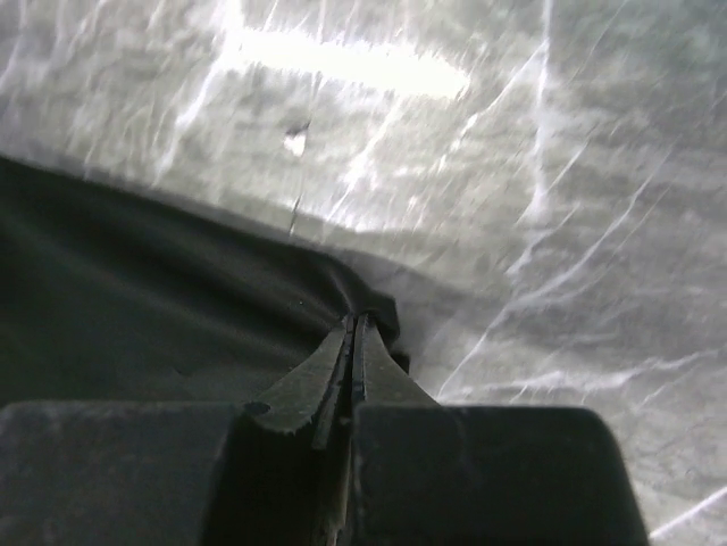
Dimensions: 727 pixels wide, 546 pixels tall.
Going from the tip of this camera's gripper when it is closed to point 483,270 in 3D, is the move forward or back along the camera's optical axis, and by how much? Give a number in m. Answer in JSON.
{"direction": "forward", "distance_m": 0.019}

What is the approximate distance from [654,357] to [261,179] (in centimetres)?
16.5

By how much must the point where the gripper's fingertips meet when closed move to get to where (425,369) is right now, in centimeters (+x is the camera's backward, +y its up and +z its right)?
(-4.0, -2.3, 2.8)

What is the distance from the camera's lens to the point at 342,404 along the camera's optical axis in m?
0.083

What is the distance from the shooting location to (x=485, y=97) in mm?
149

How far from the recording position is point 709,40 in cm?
12.7

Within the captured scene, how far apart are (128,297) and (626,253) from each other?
0.706 feet

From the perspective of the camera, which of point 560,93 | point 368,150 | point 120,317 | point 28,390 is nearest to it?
point 560,93

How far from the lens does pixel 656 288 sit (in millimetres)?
152

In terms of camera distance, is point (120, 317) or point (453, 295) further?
point (120, 317)

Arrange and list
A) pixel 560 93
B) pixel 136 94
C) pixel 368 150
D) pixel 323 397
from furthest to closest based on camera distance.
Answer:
pixel 136 94 → pixel 368 150 → pixel 560 93 → pixel 323 397

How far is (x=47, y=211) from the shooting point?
0.213 meters

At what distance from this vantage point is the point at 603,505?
0.095ft

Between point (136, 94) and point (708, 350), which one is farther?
point (136, 94)

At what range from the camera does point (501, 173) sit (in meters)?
0.155

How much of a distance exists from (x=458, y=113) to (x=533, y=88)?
0.025 m

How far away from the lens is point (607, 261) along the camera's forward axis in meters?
0.154

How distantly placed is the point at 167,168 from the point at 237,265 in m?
0.054

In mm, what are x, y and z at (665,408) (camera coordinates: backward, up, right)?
(-164, -51, 108)

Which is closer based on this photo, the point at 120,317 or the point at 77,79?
the point at 77,79

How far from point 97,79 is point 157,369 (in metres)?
0.139

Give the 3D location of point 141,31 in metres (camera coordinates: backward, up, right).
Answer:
(-0.179, 0.097, -0.094)

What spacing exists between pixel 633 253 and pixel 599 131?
43mm

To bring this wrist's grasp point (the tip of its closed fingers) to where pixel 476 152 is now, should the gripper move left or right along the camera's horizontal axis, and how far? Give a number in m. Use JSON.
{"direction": "right", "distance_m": 0.042}

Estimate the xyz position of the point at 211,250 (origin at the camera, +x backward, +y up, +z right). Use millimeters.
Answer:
(-195, 9, -70)

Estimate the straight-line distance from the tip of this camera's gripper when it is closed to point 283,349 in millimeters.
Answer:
64

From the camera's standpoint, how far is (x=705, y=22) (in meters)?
0.126
